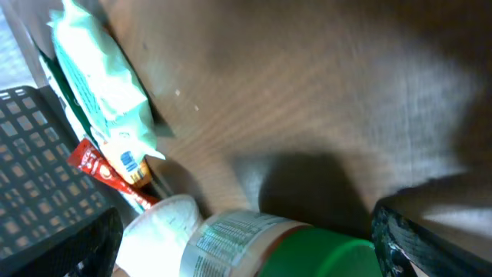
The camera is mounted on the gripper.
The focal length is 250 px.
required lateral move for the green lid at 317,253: Right.
